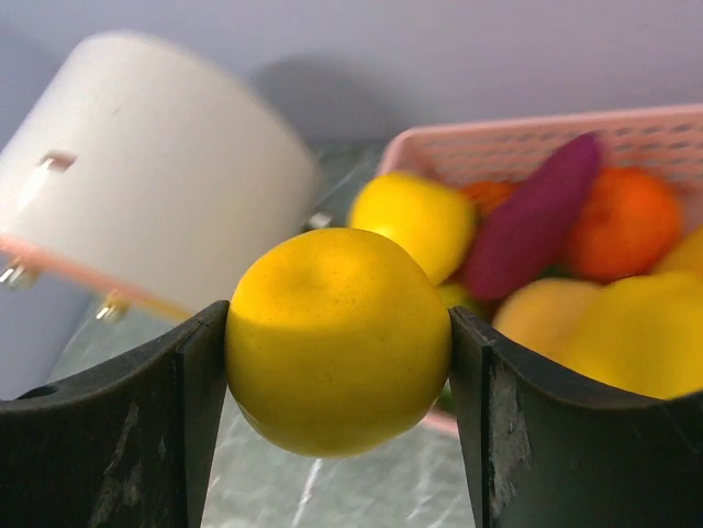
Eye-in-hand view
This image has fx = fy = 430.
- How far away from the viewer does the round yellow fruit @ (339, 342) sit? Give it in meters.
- Depth: 0.109 m.
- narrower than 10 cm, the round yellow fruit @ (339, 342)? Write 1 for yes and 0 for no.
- 1
